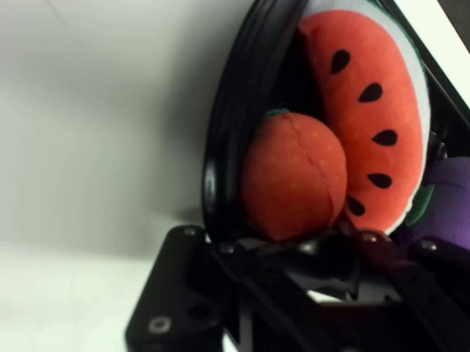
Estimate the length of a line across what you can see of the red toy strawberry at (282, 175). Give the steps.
True span ≈ 4.1 cm
Edge pixels: (242, 171), (346, 183)
Apparent span = √((346 − 242)² + (183 − 171)²) = 105 px
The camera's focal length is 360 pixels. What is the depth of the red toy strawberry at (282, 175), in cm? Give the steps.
Distance = focal length × true span / apparent span = 360 × 4.1 / 105 = 14.1 cm
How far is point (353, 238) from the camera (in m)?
0.129
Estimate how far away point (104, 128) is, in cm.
13.2
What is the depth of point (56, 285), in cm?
12.8
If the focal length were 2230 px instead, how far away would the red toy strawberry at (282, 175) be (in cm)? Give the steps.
Distance = focal length × true span / apparent span = 2230 × 4.1 / 105 = 87.1 cm
